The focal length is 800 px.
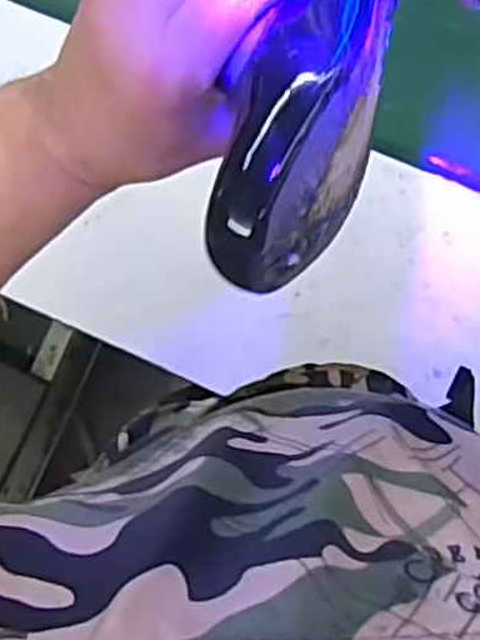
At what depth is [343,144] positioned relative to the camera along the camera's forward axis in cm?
28.5

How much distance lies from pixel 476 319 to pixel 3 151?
428 mm

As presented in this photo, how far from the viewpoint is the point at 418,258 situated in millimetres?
659

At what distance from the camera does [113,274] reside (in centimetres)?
71.2

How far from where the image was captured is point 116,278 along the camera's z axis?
0.713 metres

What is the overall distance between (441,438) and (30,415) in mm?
940

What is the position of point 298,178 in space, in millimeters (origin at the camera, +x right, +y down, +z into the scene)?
(20, -47, 263)

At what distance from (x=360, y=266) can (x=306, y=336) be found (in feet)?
0.246

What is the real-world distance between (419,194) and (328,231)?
379 millimetres

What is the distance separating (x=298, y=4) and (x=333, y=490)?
0.591 feet

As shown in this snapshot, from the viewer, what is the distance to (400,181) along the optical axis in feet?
2.183

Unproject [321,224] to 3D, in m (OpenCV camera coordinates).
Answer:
(0.031, -0.036, 0.294)

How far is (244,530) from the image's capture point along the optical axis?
271 millimetres

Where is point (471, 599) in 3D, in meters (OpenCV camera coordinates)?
(0.071, 0.085, 0.243)

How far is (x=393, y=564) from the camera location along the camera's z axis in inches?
10.27

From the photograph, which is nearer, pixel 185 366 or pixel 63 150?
pixel 63 150

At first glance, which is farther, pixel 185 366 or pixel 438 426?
pixel 185 366

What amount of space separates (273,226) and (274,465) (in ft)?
0.327

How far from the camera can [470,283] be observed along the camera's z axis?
25.60 inches

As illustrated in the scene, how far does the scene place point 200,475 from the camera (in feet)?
0.955
